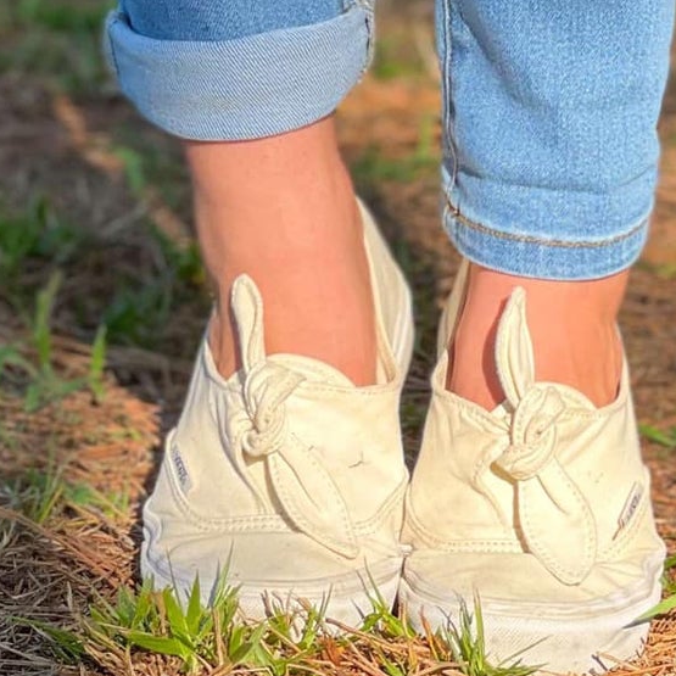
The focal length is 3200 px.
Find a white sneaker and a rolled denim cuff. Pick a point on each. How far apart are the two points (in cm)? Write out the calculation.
White sneaker: pixel (285, 469), depth ≈ 120.0 cm
Rolled denim cuff: pixel (244, 74), depth ≈ 115.1 cm
Difference across the image ≈ 14.6 cm
Depth difference = 120.0 − 115.1 = 4.9 cm
Total distance = √(difference across the image² + depth difference²) = √(14.6² + 4.9²) = 15.4 cm
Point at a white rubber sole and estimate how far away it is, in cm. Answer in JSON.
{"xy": [541, 629], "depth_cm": 118.9}
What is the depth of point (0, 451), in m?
1.345
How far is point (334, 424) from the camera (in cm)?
120.6
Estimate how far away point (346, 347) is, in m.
1.214
